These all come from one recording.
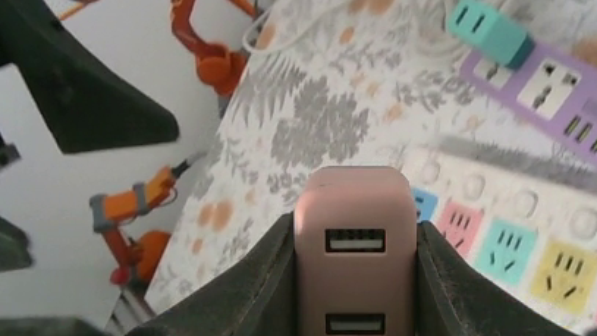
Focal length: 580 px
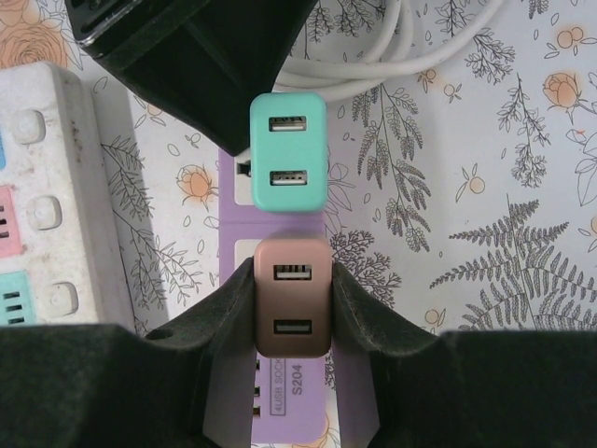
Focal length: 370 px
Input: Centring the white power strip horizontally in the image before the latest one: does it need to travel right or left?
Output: left
